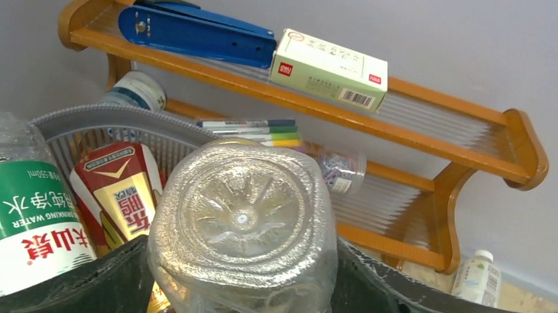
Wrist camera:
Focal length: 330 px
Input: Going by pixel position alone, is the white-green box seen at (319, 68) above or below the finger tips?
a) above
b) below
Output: a)
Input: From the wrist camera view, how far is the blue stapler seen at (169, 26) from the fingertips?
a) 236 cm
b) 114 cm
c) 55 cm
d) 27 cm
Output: d)
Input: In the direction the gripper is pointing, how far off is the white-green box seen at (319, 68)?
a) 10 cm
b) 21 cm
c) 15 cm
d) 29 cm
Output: b)
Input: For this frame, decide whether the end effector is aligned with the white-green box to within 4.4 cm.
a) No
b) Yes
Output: a)
